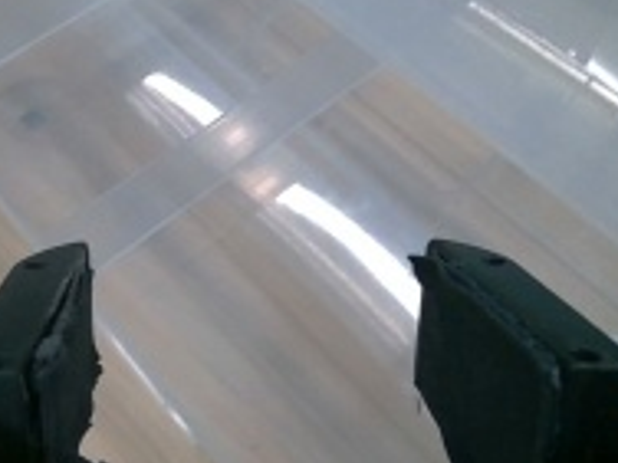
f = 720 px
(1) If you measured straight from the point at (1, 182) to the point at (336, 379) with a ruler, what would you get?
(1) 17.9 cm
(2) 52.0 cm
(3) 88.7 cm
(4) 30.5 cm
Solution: (1)
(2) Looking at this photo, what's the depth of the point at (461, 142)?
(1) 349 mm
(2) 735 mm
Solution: (1)
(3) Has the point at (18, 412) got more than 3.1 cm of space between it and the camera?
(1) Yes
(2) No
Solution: (1)
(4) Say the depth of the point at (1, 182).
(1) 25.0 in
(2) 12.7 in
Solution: (2)
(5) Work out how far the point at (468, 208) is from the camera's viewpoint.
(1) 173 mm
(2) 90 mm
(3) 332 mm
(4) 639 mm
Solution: (3)
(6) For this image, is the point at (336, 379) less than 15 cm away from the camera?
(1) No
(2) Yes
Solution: (1)
